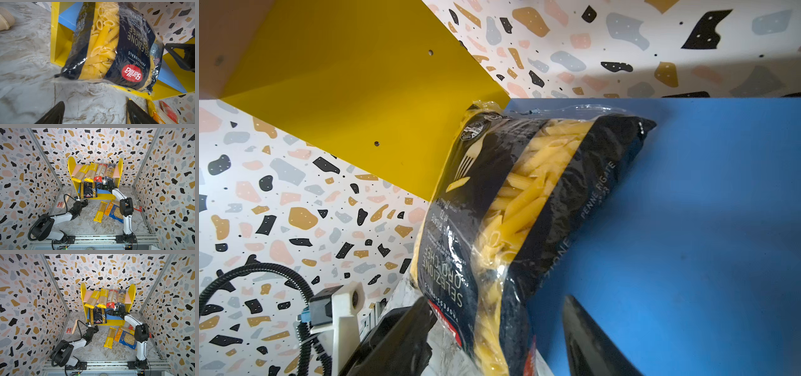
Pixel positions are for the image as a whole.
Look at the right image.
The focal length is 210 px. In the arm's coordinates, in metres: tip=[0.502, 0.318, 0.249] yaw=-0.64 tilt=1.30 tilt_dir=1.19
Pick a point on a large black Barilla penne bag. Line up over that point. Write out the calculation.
Large black Barilla penne bag: pixel (524, 212)
Going straight down, the gripper lands at: (574, 331)
Offset right in the image ≈ 0.010 m, after correcting for the viewing angle (in raw pixels, the point is left of the landing spot)
Offset up in the image ≈ 0.054 m
Image right, in the arm's axes = (cos(yaw), sin(yaw)) = (cos(-0.64), sin(-0.64)) = (0.802, -0.597)
Image up, in the arm's axes = (-sin(yaw), cos(yaw)) = (0.597, 0.802)
Move = offset right * image right + offset up * image up = 0.010 * (0.802, -0.597) + 0.054 * (0.597, 0.802) = (0.040, 0.037) m
Target = tip + move = (0.502, 0.318) + (0.040, 0.037) = (0.542, 0.355) m
Length of the move = sqrt(0.040^2 + 0.037^2) = 0.054 m
Already lined up (within 0.02 m)? 0.054 >= 0.02, so no
